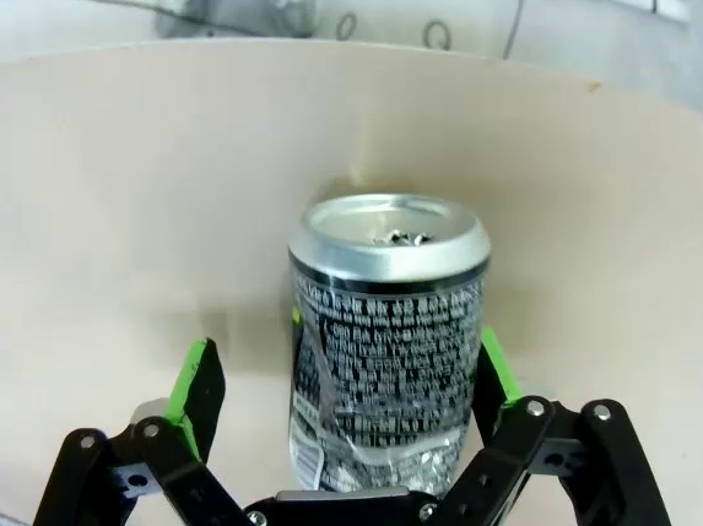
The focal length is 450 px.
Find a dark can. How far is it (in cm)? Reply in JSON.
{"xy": [388, 267], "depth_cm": 9.3}
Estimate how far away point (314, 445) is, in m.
0.114
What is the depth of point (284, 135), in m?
0.128
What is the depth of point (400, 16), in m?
0.895
